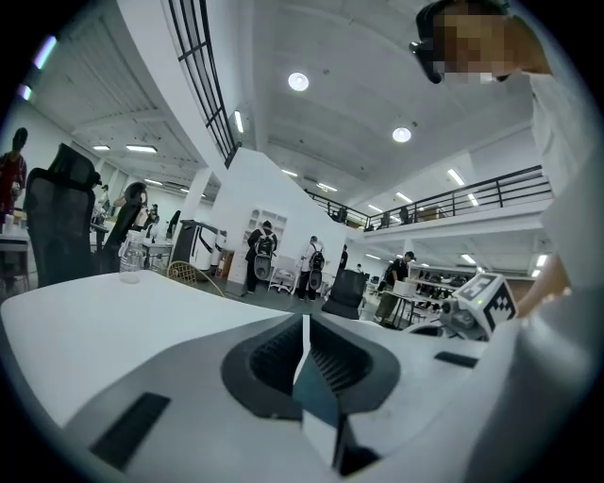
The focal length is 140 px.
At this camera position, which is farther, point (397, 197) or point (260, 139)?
point (397, 197)

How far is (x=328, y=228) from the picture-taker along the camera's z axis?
13.706 feet

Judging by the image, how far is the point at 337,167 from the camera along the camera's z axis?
6.343 m

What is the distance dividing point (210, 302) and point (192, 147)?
3.018 meters

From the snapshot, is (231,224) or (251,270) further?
(231,224)

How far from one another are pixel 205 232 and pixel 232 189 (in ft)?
5.832

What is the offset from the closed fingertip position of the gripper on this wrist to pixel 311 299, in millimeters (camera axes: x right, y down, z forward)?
(208, 1389, 3271)

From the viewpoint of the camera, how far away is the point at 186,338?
0.230m

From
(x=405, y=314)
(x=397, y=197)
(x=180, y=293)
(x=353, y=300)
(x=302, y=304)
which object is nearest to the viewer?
(x=180, y=293)

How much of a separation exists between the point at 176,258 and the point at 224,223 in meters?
1.553

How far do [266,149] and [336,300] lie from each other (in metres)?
7.419

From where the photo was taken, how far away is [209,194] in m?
5.054

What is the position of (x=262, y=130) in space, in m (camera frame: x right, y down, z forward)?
(-1.617, -4.467, 4.722)

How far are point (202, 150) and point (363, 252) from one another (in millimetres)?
7516

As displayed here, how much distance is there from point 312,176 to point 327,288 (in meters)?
6.364

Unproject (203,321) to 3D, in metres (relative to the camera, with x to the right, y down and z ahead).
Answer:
(-0.281, 0.225, 0.321)

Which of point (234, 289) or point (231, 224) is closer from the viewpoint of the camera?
point (234, 289)

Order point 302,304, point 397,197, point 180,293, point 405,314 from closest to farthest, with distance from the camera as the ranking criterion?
point 180,293
point 302,304
point 405,314
point 397,197

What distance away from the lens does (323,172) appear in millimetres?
7083

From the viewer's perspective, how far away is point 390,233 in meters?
4.517

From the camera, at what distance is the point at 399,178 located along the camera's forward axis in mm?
4852

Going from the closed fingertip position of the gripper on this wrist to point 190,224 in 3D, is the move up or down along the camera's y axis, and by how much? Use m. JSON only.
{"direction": "up", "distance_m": 0.357}

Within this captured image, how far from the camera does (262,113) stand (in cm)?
392.2

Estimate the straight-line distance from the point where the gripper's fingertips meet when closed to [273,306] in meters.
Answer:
2.609

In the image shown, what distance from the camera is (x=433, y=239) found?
308.3 cm

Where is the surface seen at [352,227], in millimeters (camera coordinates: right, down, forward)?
(2162, -614, 6019)

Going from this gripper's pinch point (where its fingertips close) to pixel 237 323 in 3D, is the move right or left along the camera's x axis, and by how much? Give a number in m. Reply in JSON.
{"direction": "left", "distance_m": 0.211}
